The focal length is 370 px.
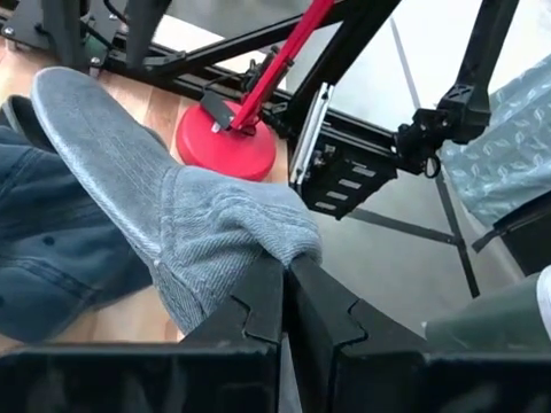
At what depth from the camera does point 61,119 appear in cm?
13.4

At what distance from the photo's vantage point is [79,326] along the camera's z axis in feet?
1.139

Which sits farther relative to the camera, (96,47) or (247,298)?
(96,47)

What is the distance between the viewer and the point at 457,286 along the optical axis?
6.677 ft

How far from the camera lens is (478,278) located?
214.9 cm

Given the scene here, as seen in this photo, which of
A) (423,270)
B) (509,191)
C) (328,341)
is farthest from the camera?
(509,191)

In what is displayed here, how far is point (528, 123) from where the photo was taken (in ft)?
6.898

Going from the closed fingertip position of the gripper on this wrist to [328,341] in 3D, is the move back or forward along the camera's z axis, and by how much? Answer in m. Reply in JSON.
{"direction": "back", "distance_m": 0.047}

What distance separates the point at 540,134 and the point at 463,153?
1.423 feet

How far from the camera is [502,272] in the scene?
2.284 meters

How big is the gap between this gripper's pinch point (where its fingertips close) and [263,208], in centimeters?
2.0

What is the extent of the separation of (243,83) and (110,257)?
0.367 meters

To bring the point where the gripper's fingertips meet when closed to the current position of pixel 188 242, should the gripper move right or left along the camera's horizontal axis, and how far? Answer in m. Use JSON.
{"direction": "left", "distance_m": 0.029}

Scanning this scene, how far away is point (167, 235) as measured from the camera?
0.118m

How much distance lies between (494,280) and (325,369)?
2506 mm

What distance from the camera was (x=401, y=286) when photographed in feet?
6.024

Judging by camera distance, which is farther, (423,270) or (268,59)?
(423,270)

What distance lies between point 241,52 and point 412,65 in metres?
3.088

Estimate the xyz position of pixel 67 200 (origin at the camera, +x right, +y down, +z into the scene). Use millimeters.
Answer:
(-196, -6, 334)

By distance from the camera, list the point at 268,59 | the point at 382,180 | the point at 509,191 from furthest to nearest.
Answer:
1. the point at 509,191
2. the point at 382,180
3. the point at 268,59

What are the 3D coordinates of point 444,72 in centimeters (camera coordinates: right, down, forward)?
(136.0, -108.1, 310.0)

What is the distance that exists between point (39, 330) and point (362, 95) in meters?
2.480

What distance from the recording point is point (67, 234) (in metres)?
0.334

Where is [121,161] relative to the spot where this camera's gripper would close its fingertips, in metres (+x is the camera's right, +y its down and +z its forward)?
(-0.059, -0.037, 0.024)

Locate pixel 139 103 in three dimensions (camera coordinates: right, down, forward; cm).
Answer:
(-19.6, -14.8, 52.2)

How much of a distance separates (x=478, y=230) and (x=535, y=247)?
0.301m

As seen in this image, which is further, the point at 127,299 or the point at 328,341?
the point at 127,299
